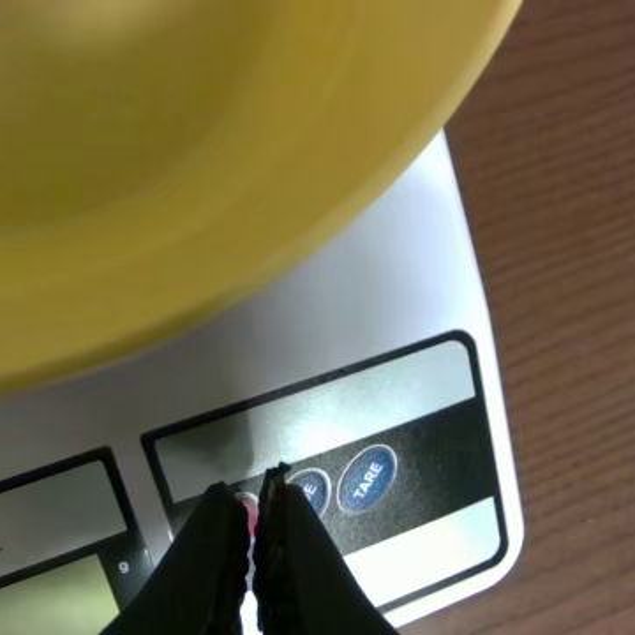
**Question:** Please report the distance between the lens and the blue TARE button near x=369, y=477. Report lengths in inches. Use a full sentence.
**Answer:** Seen from the camera, the blue TARE button near x=369, y=477 lies at a depth of 4.5 in.

